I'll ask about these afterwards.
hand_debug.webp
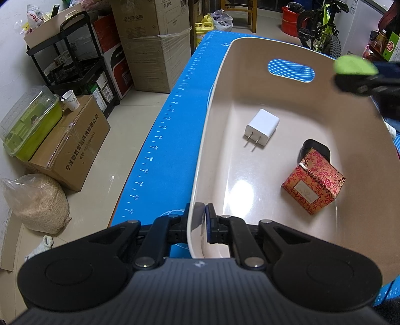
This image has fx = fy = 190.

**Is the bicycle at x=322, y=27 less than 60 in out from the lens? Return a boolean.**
True

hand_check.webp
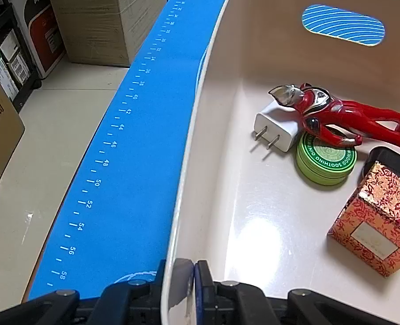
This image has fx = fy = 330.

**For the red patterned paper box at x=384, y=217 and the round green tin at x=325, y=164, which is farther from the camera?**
The round green tin.

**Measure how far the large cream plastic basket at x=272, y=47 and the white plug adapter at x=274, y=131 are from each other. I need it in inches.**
3.6 in.

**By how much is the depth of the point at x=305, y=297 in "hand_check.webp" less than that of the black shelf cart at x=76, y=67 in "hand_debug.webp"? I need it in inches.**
22.8 in.

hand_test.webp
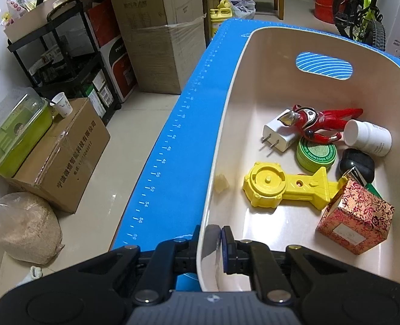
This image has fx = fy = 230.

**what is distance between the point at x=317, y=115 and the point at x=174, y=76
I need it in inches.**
34.7 in.

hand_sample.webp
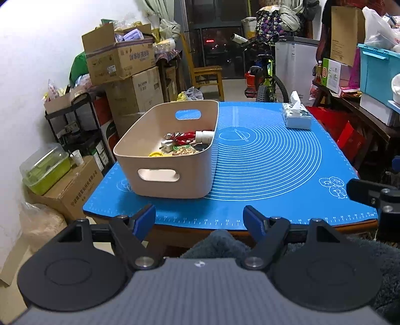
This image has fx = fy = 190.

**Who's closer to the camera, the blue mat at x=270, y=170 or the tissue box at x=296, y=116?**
The blue mat.

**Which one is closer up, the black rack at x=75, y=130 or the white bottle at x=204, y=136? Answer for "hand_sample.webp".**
The white bottle.

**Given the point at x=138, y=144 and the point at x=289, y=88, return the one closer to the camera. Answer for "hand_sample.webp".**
The point at x=138, y=144.

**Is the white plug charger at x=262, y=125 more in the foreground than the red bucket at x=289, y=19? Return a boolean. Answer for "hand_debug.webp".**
True

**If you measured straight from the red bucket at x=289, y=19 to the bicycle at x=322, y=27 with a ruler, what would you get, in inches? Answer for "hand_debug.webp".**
45.4 in.

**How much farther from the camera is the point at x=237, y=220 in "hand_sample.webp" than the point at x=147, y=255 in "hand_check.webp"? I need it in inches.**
4.4 in.

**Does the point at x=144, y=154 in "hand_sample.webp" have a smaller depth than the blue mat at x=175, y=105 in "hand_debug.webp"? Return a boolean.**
False

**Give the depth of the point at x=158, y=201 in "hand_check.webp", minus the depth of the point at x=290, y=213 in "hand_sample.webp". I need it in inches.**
-3.1 in.

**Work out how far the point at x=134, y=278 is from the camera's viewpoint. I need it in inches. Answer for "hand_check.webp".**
8.5 in.

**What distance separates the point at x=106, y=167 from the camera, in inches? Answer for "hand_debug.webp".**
31.8 in.

